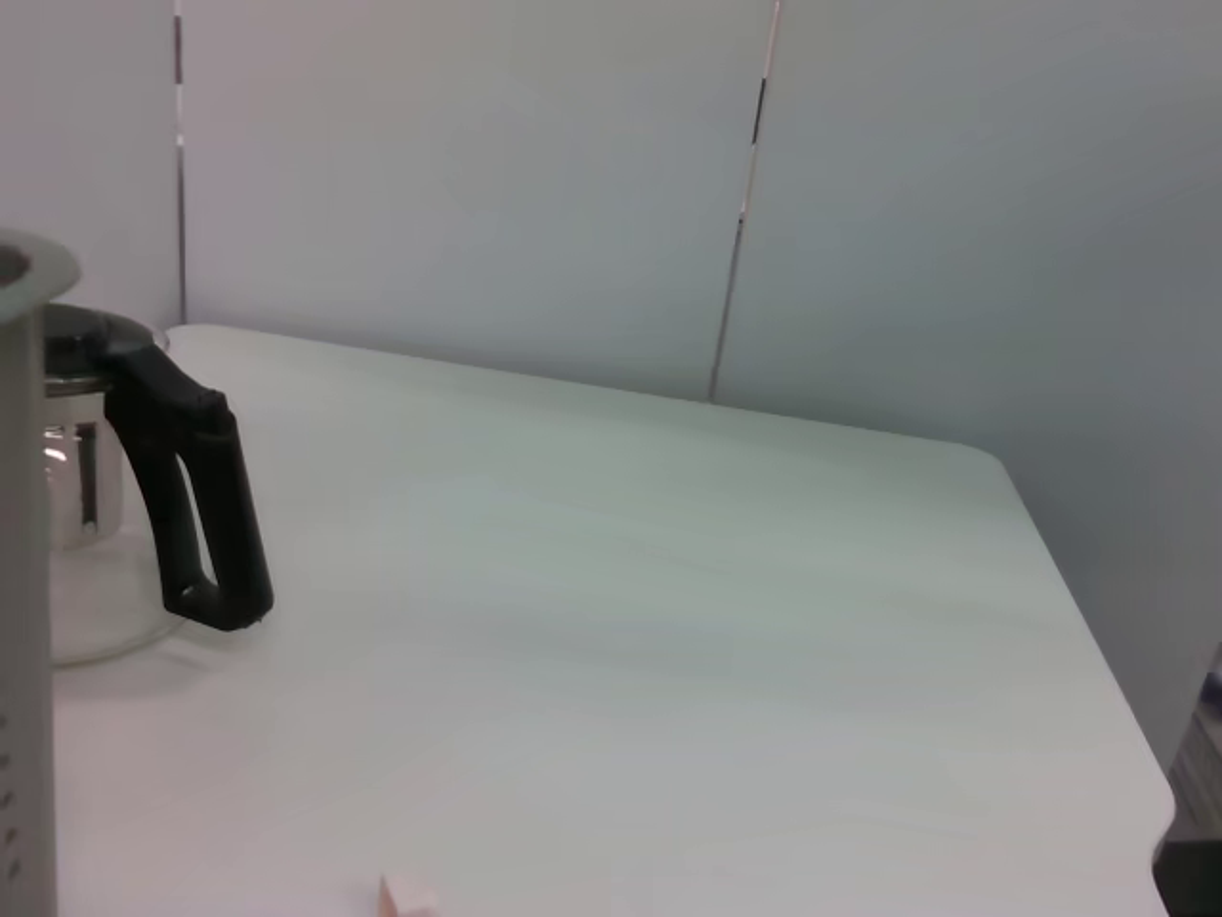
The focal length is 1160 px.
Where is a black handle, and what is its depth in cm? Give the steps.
Pixel: (167, 419)
Edges: (149, 349), (235, 628)
Span in pixels = √((235 − 149)² + (628 − 349)²) = 292 px
True span ≈ 10.9 cm
Distance from the camera = focal length × true span / span in pixels = 1160 × 10.9 / 292 = 43.3 cm
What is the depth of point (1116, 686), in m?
0.538
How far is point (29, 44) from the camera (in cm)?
63.9
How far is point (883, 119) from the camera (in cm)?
76.9
